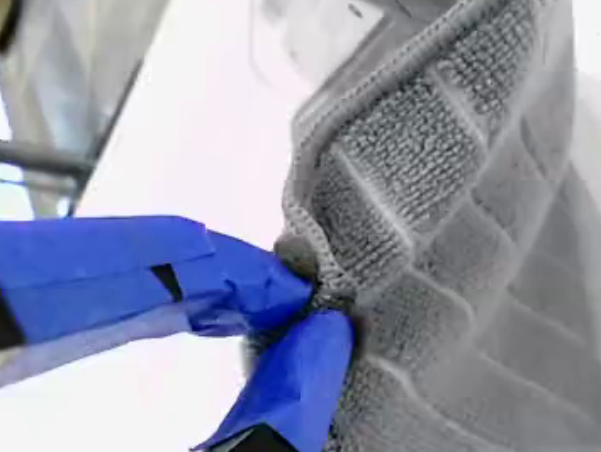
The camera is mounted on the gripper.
1. Can you measure the spot at 598,332 to the spot at 350,218?
1: 0.308 meters
2: 0.081 meters
3: 0.042 meters
4: 0.158 meters
4
2. Which sits in front relative to the camera, the spot at 598,332 or the spot at 350,218?
1: the spot at 350,218
2: the spot at 598,332
1
3. distance camera the spot at 464,94
1: 0.204 meters
2: 0.291 meters
3: 0.143 meters
3
4. How far away from the viewer does the spot at 411,177 sit?
1: 0.205 meters
2: 0.139 meters
2
